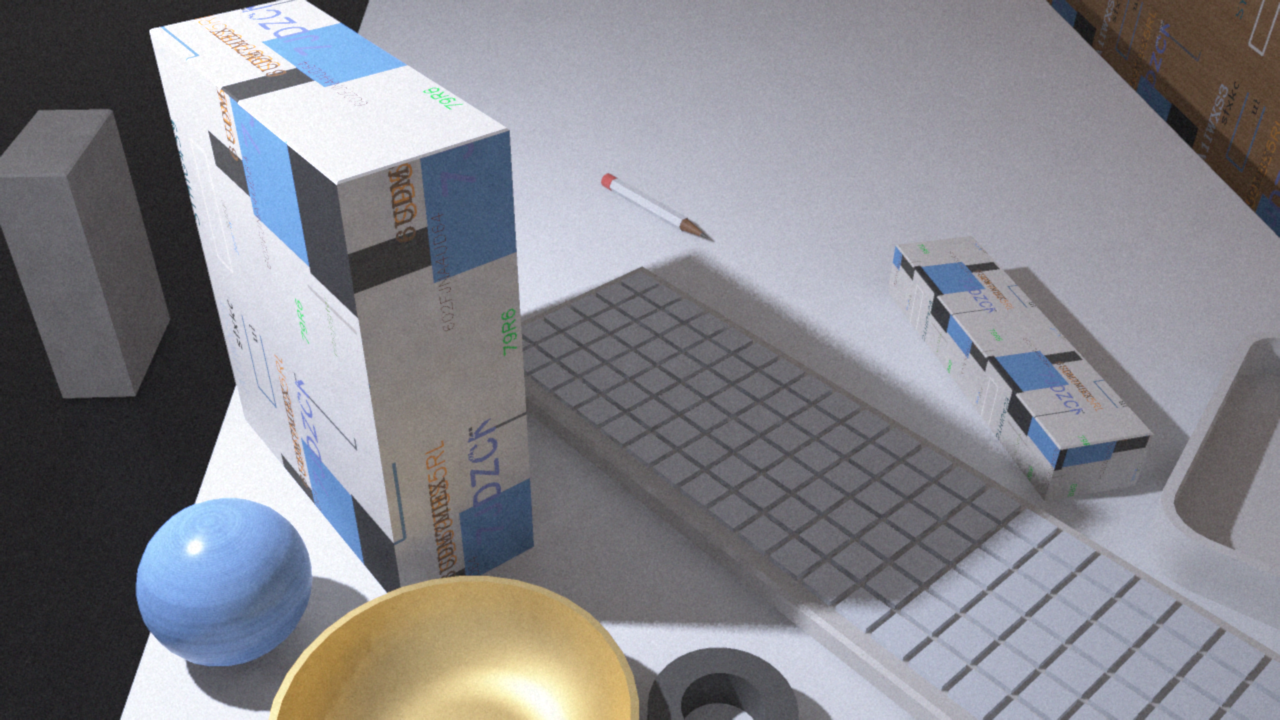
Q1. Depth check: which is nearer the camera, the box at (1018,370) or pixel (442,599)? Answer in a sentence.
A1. I'd say pixel (442,599).

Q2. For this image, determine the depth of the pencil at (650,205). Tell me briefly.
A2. About 30.5 inches from the camera.

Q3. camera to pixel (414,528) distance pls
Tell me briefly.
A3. Depth: 18.7 inches.

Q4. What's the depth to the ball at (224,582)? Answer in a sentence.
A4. The camera is 17.3 inches from the ball at (224,582).

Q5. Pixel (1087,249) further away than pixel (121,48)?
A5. no

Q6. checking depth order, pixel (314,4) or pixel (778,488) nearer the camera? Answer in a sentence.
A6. Pixel (778,488) is closest.

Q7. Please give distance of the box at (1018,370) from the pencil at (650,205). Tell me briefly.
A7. Roughly 11.2 inches in a straight line.

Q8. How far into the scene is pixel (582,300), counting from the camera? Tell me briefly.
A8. 26.2 inches.

